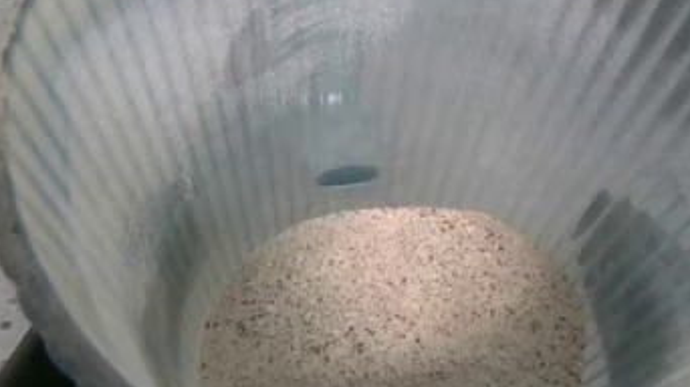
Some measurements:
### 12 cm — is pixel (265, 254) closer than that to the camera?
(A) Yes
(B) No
B

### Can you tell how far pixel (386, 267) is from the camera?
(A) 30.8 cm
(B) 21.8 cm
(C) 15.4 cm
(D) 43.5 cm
C

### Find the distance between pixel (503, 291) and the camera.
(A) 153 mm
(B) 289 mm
A

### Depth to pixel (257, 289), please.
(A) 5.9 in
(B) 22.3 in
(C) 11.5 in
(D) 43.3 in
A

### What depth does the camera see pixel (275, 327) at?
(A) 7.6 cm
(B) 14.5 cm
B

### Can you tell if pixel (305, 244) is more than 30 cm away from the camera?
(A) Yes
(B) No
B

